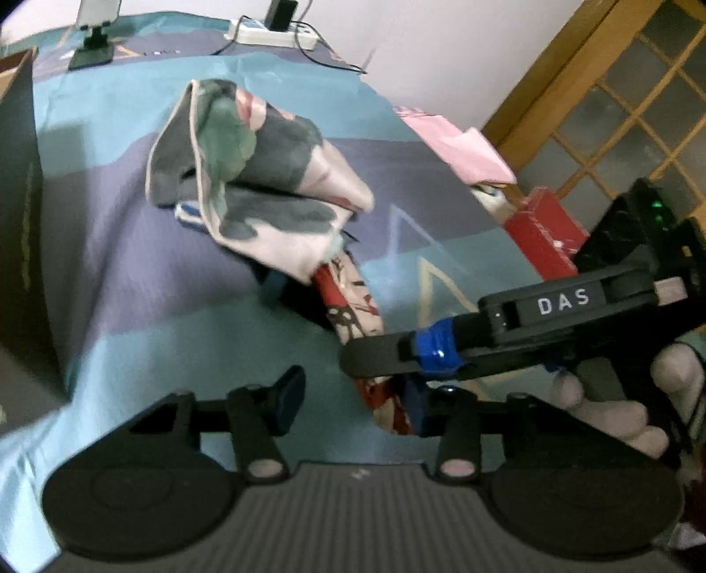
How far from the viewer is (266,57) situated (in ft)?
1.224

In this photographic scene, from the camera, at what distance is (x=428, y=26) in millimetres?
649

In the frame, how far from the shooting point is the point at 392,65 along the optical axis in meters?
0.734

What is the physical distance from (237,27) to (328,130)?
12.82 inches

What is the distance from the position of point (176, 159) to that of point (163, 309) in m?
0.093

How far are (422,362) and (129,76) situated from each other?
43.2cm

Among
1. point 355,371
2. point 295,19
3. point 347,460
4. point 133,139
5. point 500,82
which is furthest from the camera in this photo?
point 500,82

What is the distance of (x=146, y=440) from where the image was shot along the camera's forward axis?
60mm

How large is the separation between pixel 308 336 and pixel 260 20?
608 millimetres

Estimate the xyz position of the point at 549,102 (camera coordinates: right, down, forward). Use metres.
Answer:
(0.803, -0.832, 1.084)

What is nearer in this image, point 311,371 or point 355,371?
point 355,371

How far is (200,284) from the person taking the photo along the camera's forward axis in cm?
17.6

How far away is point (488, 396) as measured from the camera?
22.7 centimetres

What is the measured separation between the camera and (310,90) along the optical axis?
1.232ft

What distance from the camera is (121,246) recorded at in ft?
0.524

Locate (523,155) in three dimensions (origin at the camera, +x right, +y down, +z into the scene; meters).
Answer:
(0.717, -0.628, 1.269)

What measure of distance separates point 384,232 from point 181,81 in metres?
0.296

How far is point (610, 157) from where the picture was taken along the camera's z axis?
100.2cm

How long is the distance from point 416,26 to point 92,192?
0.847 meters

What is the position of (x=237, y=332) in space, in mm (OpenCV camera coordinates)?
(-71, 22, 172)

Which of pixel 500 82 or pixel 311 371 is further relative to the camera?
pixel 500 82

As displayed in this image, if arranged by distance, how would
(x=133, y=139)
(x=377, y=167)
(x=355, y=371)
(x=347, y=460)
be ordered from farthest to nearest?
(x=377, y=167) → (x=133, y=139) → (x=347, y=460) → (x=355, y=371)
